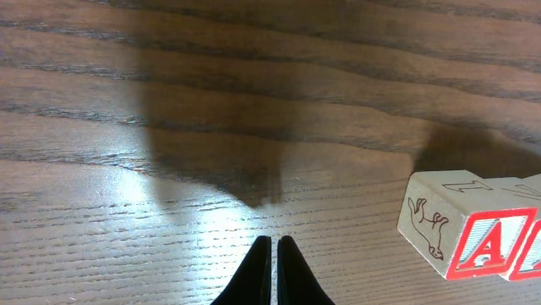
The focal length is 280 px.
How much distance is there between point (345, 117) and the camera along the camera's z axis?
99 mm

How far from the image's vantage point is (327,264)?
126 millimetres

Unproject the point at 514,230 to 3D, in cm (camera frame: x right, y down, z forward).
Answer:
(8.5, 2.7, 9.6)

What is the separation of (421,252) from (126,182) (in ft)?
0.373

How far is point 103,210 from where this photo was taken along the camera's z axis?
95mm

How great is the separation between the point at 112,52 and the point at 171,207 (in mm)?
54

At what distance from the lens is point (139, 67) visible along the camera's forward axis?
8.0 centimetres

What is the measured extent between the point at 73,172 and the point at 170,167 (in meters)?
0.030

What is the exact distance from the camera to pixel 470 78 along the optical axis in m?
0.104

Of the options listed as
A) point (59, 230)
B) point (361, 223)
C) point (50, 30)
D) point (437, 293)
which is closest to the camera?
point (50, 30)

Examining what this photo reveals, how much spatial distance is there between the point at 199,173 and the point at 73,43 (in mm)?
52

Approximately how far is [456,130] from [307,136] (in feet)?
0.209

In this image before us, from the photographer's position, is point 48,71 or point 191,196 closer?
point 48,71

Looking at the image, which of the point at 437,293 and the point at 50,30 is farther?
the point at 437,293

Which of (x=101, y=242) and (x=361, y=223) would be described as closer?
(x=101, y=242)

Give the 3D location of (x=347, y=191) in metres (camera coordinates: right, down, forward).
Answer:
(0.030, 0.016, 0.112)

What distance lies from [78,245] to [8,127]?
45 millimetres

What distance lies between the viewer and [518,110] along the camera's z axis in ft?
0.374

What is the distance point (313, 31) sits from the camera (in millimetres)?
86

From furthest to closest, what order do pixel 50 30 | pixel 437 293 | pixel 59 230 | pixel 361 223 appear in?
pixel 437 293 → pixel 361 223 → pixel 59 230 → pixel 50 30

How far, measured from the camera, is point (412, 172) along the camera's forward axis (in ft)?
0.377

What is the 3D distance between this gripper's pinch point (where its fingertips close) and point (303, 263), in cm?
2.6

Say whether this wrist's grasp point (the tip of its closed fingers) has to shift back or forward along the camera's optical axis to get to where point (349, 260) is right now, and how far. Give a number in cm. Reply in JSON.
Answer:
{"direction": "forward", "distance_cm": 3.3}

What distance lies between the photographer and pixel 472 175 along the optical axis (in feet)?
0.377

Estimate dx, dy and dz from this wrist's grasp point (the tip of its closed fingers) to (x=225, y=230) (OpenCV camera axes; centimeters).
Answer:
(-1.8, -0.3, 1.3)

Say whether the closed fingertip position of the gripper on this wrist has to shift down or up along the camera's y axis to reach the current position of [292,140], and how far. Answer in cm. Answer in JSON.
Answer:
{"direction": "up", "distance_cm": 3.8}

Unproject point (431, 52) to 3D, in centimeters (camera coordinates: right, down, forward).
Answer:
(5.6, -3.5, 9.7)
